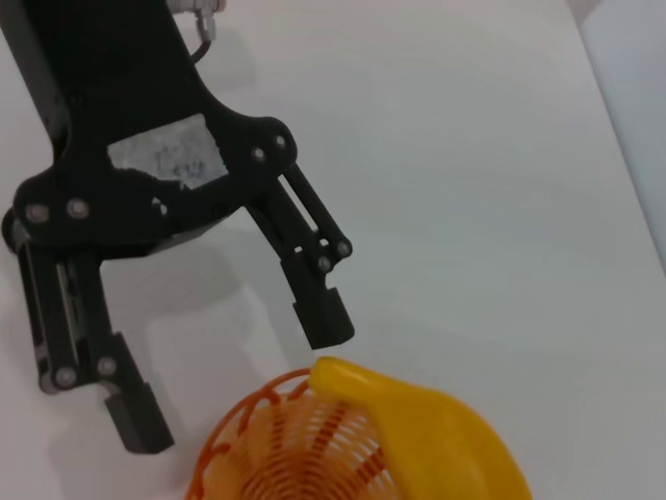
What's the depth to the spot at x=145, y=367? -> 0.263 m
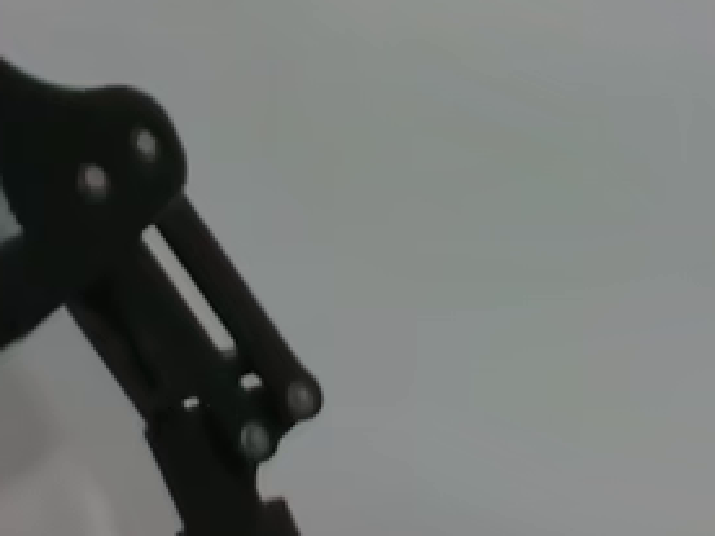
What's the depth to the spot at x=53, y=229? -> 0.186 m
